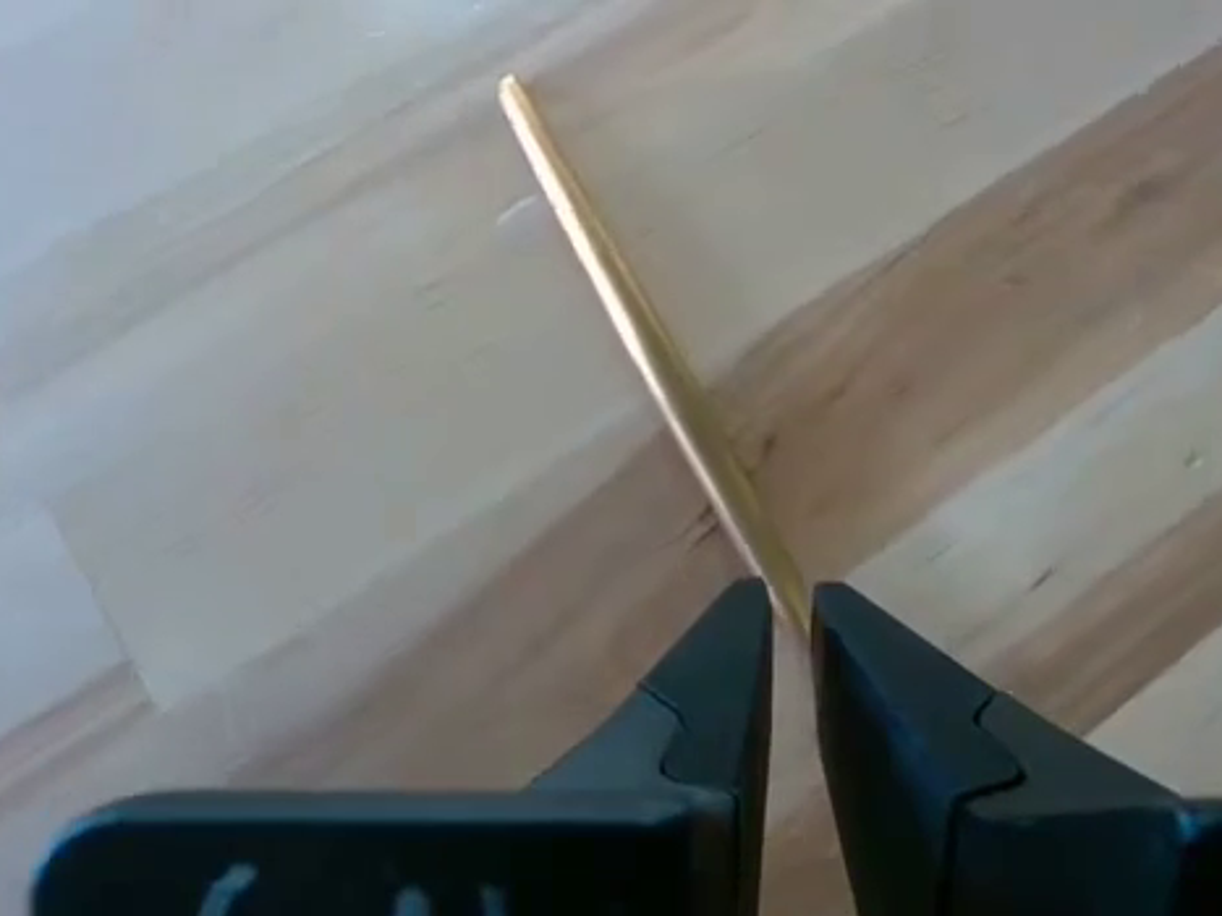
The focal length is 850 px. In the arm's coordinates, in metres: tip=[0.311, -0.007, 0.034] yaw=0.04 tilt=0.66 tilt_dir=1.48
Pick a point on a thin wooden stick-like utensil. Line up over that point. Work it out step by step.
Thin wooden stick-like utensil: pixel (681, 401)
Going straight down, the gripper lands at: (765, 654)
Error right in the image ≈ -0.015 m
Error up in the image ≈ 0.044 m
Image right, in the arm's axes = (cos(yaw), sin(yaw)) = (cos(0.04), sin(0.04)) = (0.999, 0.040)
Image up, in the arm's axes = (-sin(yaw), cos(yaw)) = (-0.040, 0.999)
Move = error right * image right + error up * image up = -0.015 * (0.999, 0.040) + 0.044 * (-0.040, 0.999) = (-0.017, 0.043) m
Target = tip + move = (0.311, -0.007) + (-0.017, 0.043) = (0.294, 0.036) m
Length of the move = sqrt((-0.017)^2 + 0.043^2) = 0.046 m
Lined up to begin with (within 0.02 m)? 0.046 >= 0.02, so no
